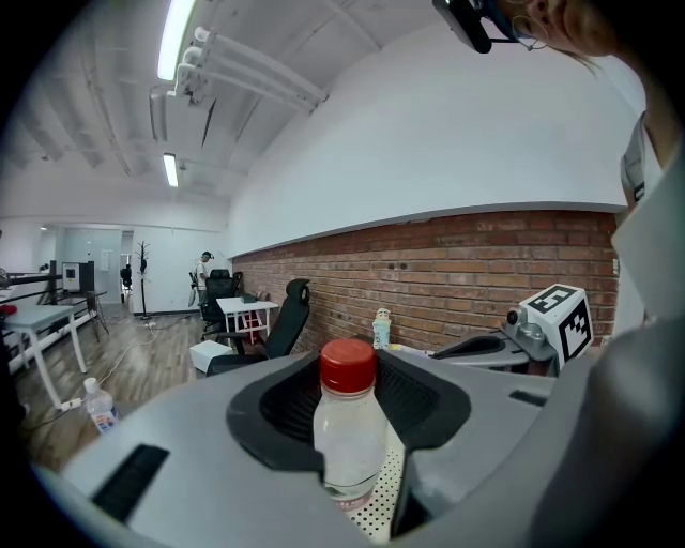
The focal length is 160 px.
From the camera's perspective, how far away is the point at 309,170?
120.7 centimetres

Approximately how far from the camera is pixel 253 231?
2129 mm

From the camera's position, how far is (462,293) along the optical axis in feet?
2.08

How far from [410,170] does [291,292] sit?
1100 mm

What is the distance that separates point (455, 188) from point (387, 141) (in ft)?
1.55

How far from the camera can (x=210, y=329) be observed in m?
2.44

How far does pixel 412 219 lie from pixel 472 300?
0.47m

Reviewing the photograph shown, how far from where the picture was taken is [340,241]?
114.3 cm

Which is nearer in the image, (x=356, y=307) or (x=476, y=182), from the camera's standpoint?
(x=476, y=182)

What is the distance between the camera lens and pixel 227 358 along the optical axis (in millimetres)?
1038

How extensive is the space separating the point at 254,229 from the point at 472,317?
8.291ft

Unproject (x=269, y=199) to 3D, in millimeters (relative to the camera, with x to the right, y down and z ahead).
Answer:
(-899, -880, 1768)

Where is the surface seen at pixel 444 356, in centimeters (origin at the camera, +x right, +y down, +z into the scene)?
(11.3, 9.5, 15.1)

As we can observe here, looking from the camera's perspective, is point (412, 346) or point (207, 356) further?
point (207, 356)

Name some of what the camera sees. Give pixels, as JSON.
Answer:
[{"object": "bottle", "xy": [348, 435]}]

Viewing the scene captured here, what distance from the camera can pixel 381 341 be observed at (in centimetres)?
77.3

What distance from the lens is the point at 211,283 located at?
2360 mm

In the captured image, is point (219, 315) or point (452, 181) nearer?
point (452, 181)
